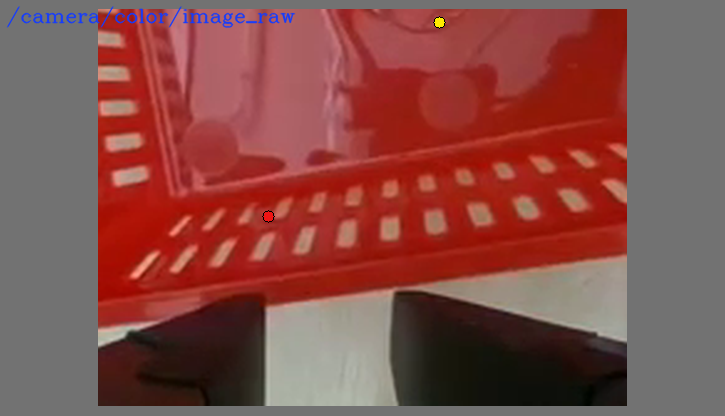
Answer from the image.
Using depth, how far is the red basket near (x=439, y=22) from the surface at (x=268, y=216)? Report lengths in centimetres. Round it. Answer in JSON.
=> {"answer_cm": 5}
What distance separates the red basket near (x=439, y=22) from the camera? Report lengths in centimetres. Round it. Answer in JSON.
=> {"answer_cm": 17}
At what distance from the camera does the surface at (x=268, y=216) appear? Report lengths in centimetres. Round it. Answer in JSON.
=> {"answer_cm": 16}
